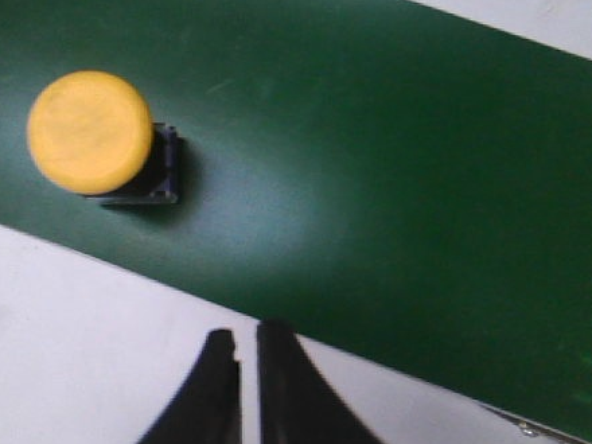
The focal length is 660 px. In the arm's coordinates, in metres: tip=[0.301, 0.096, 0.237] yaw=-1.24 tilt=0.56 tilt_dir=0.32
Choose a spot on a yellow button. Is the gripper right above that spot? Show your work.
Yellow button: pixel (89, 119)
Going straight down, the gripper lands at: (255, 353)
Error right in the image ≈ -0.045 m
Error up in the image ≈ 0.067 m
Image right, in the arm's axes = (cos(yaw), sin(yaw)) = (cos(-1.24), sin(-1.24)) = (0.325, -0.946)
Image up, in the arm's axes = (-sin(yaw), cos(yaw)) = (0.946, 0.325)
Move = error right × image right + error up × image up = -0.045 × (0.325, -0.946) + 0.067 × (0.946, 0.325) = (0.049, 0.064) m
Target = tip + move = (0.301, 0.096) + (0.049, 0.064) = (0.350, 0.160) m
Length of the move = √(0.049² + 0.064²) = 0.081 m
Lined up (within 0.02 m)? 0.081 ≥ 0.02, so no
